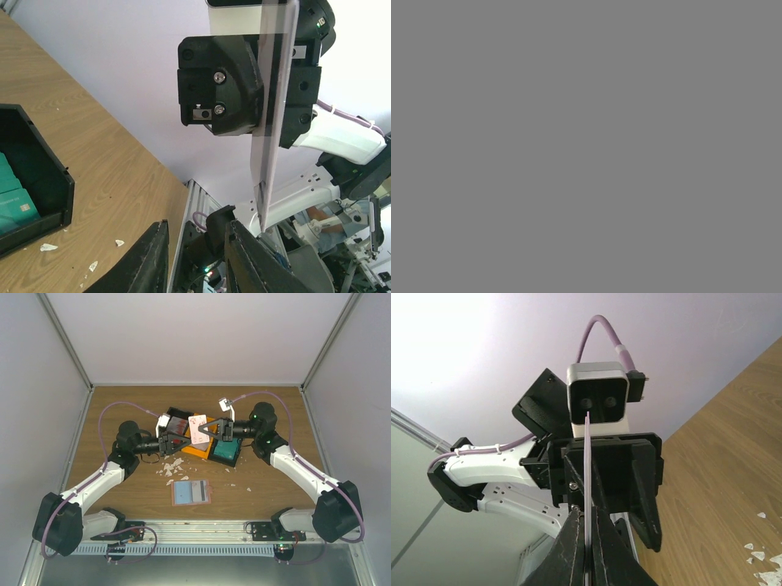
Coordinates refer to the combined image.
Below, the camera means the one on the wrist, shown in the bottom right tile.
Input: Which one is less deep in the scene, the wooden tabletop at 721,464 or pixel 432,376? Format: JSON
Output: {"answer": "wooden tabletop at 721,464"}
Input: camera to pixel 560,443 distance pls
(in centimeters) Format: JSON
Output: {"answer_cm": 20.7}
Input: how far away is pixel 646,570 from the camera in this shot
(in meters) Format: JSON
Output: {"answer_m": 0.465}
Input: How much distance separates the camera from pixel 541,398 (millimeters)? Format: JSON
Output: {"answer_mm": 255}
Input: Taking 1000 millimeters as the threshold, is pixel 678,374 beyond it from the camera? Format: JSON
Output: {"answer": false}
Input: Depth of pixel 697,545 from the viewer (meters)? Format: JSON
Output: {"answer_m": 0.414}
